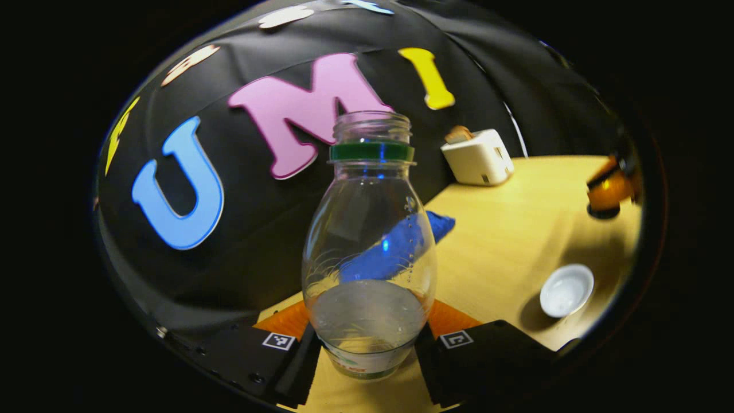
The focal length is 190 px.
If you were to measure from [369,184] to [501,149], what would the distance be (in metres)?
0.54

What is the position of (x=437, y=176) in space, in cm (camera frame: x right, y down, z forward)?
(22.6, -12.1, 54.7)

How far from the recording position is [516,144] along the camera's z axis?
1.533 feet

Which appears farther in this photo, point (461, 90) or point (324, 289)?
point (461, 90)

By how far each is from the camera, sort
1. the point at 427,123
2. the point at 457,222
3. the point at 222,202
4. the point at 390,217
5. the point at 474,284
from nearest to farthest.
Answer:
1. the point at 390,217
2. the point at 474,284
3. the point at 222,202
4. the point at 457,222
5. the point at 427,123

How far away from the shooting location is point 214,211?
30.9cm

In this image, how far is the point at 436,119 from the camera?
474 millimetres

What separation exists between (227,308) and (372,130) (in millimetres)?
655

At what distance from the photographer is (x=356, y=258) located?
67mm

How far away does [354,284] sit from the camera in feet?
0.22

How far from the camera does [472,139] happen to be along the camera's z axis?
0.44 metres

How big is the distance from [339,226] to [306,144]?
0.36m

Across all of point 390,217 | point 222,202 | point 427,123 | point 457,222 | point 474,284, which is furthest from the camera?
point 427,123

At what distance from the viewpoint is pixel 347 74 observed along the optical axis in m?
0.35

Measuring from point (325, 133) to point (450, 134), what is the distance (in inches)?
15.24

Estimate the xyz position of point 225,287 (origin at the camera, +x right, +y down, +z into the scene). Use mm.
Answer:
(-397, 246, 355)

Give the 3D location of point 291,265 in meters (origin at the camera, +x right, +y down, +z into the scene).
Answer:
(-0.196, 0.166, 0.430)

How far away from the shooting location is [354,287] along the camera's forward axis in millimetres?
66

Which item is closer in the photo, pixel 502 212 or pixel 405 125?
pixel 405 125

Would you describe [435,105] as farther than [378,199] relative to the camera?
Yes

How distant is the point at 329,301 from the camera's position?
0.07 metres

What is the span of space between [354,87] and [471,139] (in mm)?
368

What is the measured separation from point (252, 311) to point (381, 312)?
59.6 centimetres
